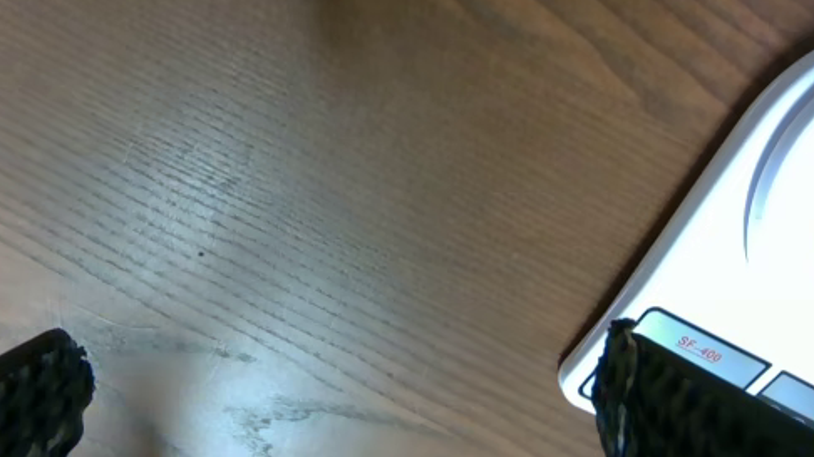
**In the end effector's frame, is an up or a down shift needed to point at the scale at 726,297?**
Down

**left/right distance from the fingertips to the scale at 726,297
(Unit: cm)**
Right by 16.3 centimeters

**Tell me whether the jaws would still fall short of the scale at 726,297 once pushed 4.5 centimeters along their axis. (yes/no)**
Yes

